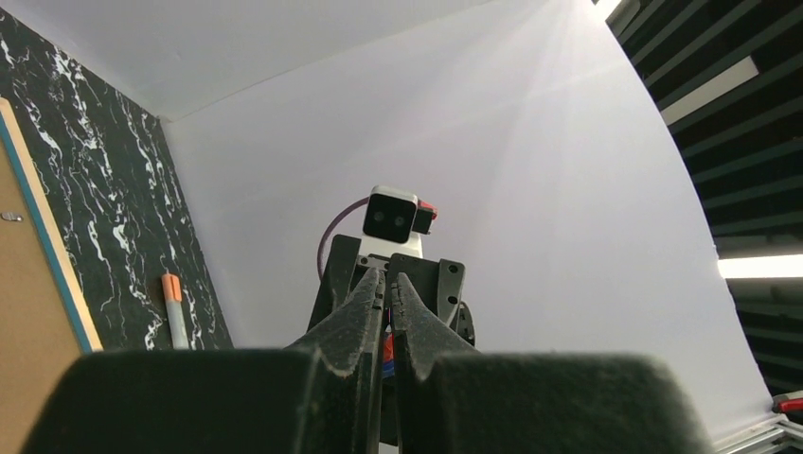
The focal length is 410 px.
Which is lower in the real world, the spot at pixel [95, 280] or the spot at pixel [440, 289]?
the spot at pixel [95, 280]
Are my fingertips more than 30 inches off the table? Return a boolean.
false
